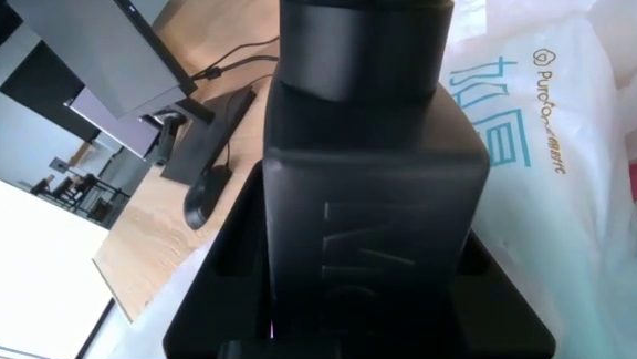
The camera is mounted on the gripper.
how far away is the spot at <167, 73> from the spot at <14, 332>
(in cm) 292.6 centimetres
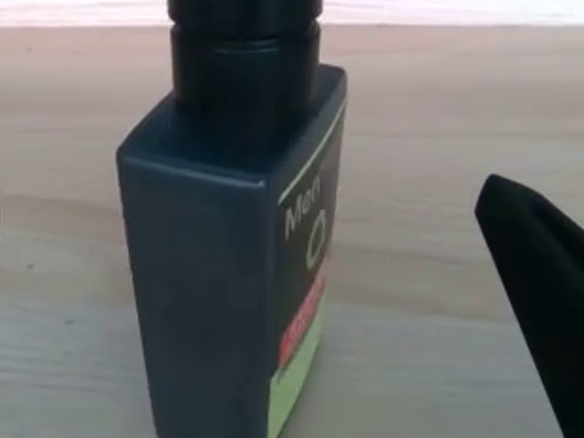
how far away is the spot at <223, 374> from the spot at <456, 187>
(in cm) 17.9 centimetres
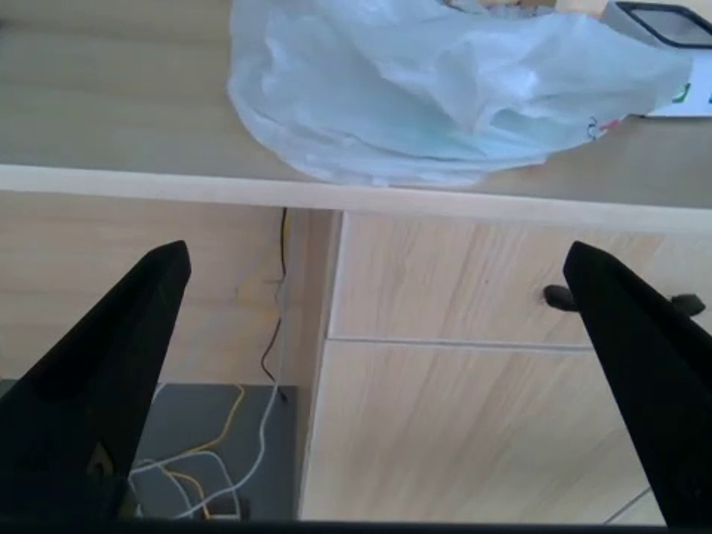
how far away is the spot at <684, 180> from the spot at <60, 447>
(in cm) 44.6 centimetres
